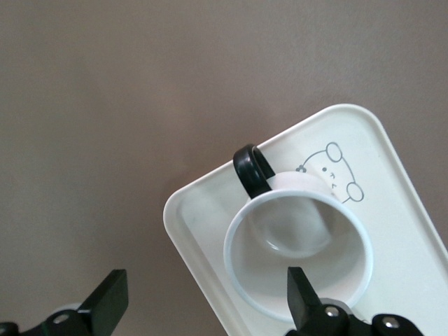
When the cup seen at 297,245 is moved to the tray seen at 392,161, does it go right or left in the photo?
Right
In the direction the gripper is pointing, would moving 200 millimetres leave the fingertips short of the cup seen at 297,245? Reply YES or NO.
NO
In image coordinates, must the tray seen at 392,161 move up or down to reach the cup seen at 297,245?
Down
